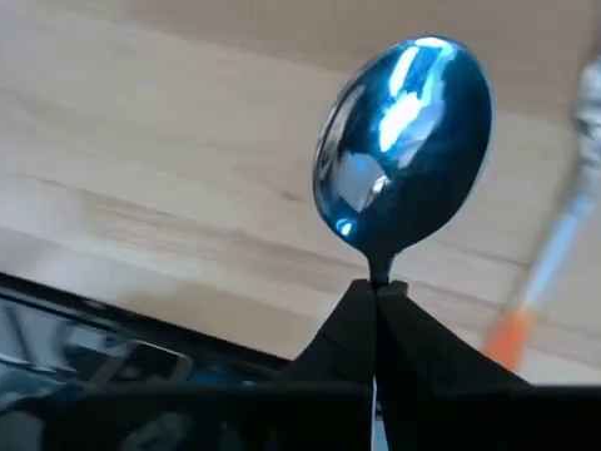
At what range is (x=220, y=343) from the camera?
0.927ft

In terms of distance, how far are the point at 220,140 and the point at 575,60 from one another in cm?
15.2

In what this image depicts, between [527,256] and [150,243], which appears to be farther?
[150,243]

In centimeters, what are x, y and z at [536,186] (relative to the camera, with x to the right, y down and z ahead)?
(10.1, -1.7, 16.4)

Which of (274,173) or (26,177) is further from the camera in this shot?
(26,177)

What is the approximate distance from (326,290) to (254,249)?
0.05 m

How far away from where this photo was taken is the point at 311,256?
0.22 m

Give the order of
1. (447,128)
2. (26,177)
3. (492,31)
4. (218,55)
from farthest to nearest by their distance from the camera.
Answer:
1. (26,177)
2. (218,55)
3. (492,31)
4. (447,128)

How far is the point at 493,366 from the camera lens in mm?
58

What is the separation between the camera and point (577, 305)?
18.5cm

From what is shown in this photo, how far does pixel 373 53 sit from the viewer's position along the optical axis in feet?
0.52

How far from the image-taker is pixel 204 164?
0.21 metres

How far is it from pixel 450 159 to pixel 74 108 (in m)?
0.20

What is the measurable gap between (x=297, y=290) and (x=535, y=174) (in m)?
0.14

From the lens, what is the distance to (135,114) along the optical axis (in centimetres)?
20.5

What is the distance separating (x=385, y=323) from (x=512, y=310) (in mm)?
152

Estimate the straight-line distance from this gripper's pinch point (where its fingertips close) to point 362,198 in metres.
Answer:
0.03

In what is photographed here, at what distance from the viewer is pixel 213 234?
231 mm

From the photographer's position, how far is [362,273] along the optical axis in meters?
0.21

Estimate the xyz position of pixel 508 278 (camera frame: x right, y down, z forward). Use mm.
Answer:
(103, 26, 190)

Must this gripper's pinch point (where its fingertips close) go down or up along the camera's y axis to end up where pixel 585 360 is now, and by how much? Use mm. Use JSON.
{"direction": "down", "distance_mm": 53}

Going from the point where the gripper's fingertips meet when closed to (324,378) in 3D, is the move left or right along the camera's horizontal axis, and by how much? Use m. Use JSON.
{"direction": "left", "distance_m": 0.017}

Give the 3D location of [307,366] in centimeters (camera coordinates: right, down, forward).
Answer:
(0.1, 2.1, 5.9)

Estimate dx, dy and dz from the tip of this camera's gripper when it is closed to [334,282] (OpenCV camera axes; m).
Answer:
(-0.001, 0.013, 0.116)

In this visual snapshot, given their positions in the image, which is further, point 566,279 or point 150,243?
point 150,243

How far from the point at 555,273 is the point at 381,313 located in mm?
143

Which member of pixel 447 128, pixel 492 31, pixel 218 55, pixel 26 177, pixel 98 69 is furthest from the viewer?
pixel 26 177
